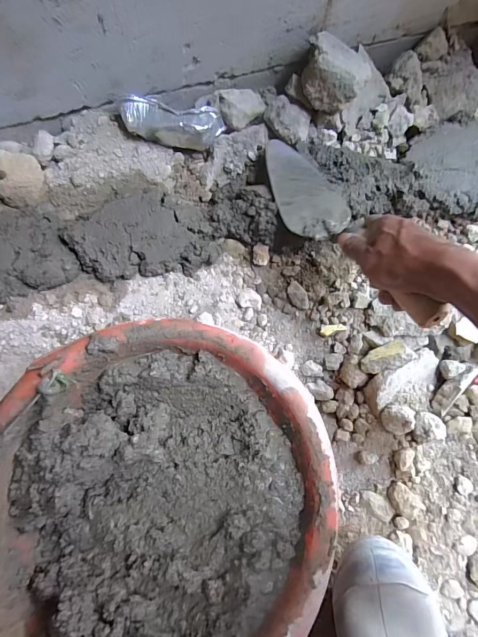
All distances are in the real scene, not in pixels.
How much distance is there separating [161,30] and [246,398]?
1.461ft

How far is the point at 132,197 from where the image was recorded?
0.516m

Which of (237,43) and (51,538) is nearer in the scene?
(51,538)

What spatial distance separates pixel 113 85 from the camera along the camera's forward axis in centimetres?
52.2

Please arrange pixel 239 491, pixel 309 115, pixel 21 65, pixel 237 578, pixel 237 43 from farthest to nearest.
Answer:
pixel 309 115 → pixel 237 43 → pixel 21 65 → pixel 239 491 → pixel 237 578

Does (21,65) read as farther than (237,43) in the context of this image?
No

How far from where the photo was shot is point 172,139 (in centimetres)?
55.2

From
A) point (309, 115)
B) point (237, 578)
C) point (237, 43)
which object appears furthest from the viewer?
point (309, 115)

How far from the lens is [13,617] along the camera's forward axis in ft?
0.920

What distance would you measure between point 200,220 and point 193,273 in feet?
0.236

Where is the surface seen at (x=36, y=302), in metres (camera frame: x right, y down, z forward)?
(-0.260, -0.020, 0.497)

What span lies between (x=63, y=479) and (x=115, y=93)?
49.0cm

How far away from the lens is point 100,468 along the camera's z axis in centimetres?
34.2

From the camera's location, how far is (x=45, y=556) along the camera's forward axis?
1.091 feet

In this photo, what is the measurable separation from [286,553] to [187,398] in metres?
0.150

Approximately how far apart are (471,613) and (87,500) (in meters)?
0.446

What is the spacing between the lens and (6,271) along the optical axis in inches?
19.00

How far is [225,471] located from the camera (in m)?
0.336

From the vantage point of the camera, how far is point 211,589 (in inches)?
11.60

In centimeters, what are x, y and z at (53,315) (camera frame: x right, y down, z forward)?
(-23.9, -0.4, 49.9)

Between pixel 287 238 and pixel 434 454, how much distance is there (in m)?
0.335

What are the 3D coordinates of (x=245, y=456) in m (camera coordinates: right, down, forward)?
(0.005, 0.120, 0.337)

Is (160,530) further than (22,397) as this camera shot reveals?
Yes
